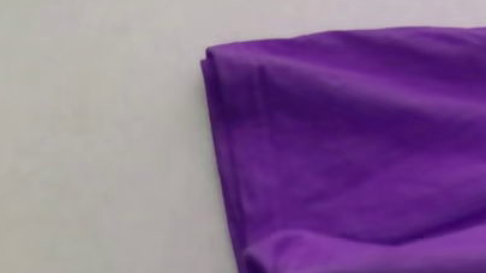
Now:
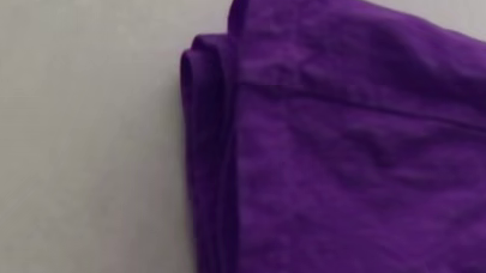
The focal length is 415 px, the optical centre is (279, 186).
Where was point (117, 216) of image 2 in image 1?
[172, 171]
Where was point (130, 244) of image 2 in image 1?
[181, 188]
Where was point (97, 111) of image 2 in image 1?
[153, 107]
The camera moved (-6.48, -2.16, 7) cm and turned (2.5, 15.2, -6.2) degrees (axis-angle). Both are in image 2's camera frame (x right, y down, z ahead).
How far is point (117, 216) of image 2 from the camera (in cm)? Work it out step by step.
In image 1: (172, 171)
Lens distortion: too large to triangulate
Estimated depth ~ 15.5 cm
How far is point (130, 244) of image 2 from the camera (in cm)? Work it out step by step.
In image 1: (181, 188)
Lens distortion: too large to triangulate
Estimated depth ~ 15.6 cm
